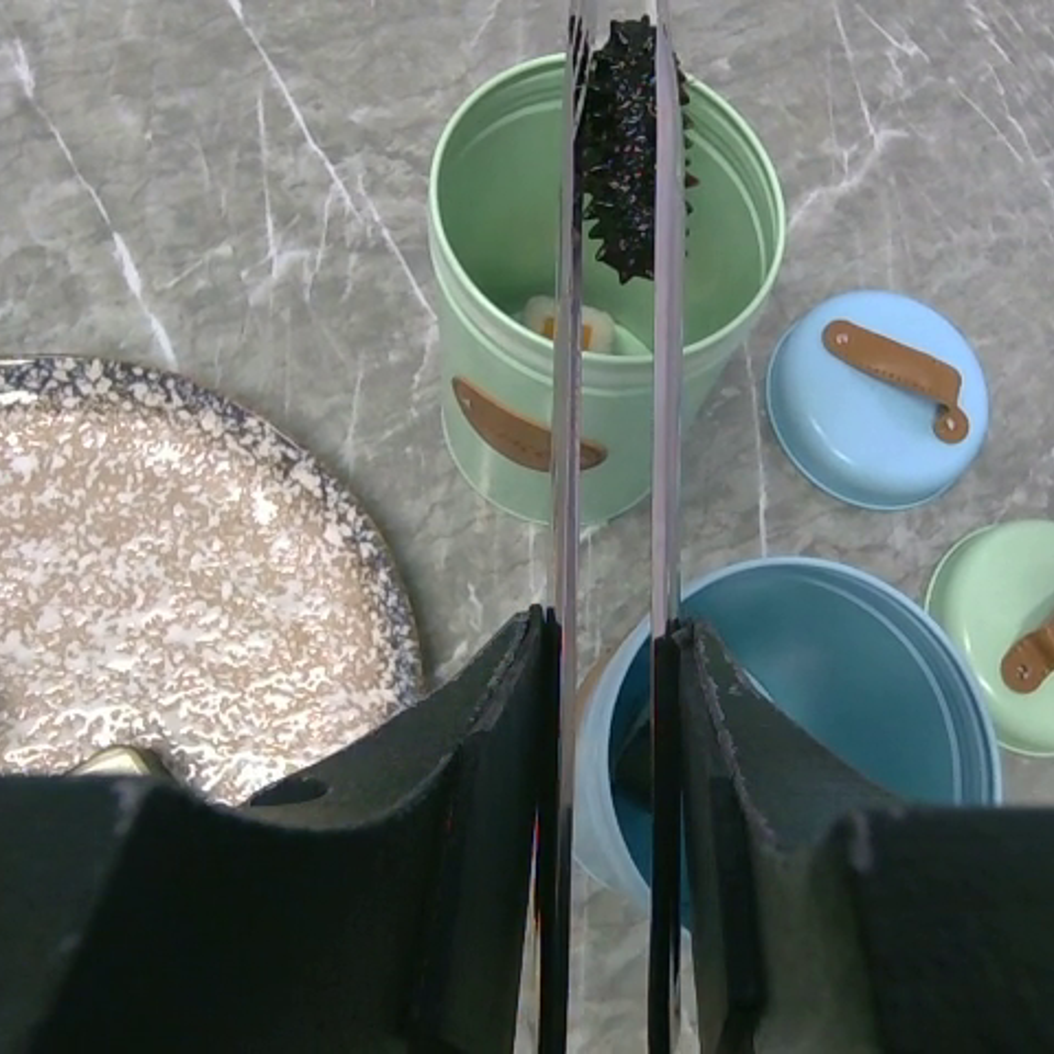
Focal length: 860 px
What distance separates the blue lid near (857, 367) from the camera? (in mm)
401 mm

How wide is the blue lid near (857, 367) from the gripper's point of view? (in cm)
10.4 cm

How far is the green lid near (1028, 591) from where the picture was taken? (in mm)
391 mm

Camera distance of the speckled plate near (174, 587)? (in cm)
33.1 cm

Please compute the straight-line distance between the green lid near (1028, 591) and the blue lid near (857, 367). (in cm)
12.9 cm

